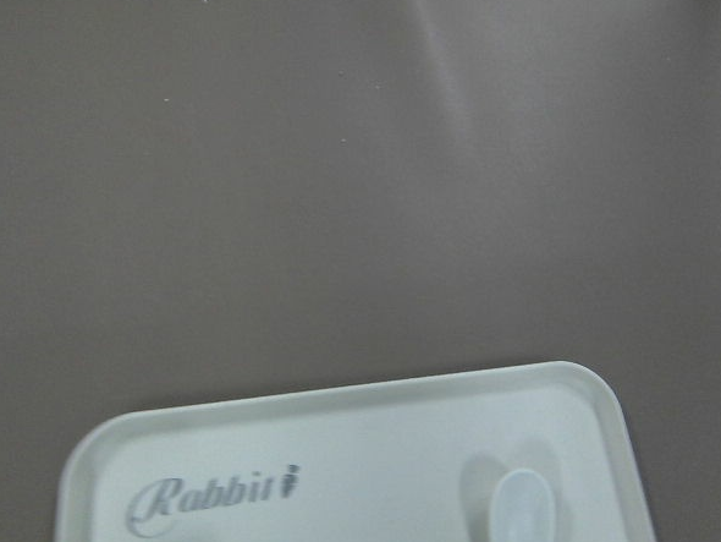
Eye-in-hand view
1. Which lies at the greater depth: the spot at (94, 148) or the spot at (67, 472)?
A. the spot at (67, 472)
B. the spot at (94, 148)
B
2. Depth reading at the spot at (491, 207)?
A. 7.0 inches
B. 32.9 inches
C. 3.2 inches
D. 15.2 inches
D
3. Relative to the camera, is the spot at (218, 471) farther off than the spot at (626, 182)?
A. Yes
B. No
B
4. Distance, the spot at (67, 472) to the spot at (491, 207)?
A. 18.6 inches
B. 11.6 inches
B
5. what is distance of the spot at (17, 383) to the camera
A. 12.2 inches
B. 26.5 inches
C. 57.4 inches
A
6. please estimate depth for the spot at (610, 40)
A. 26.5 inches
B. 18.0 inches
C. 8.3 inches
D. 12.2 inches
B
